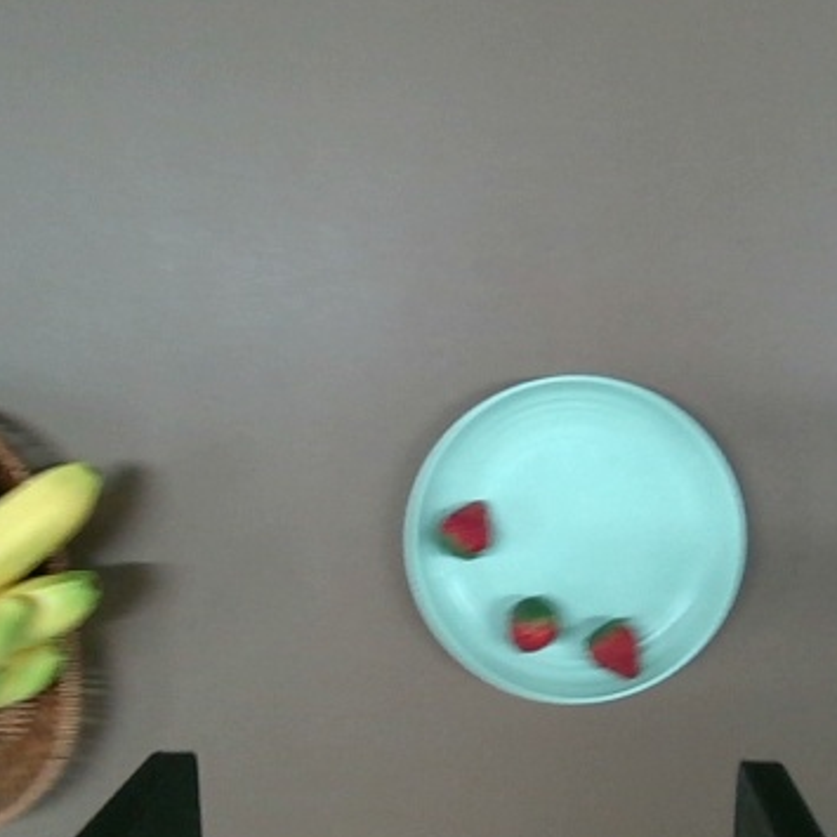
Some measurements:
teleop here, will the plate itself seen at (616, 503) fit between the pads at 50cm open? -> yes
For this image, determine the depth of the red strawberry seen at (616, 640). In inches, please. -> approximately 21.6in
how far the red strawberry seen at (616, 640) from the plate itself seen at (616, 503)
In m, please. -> approximately 0.083m
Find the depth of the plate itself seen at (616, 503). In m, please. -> approximately 0.562m
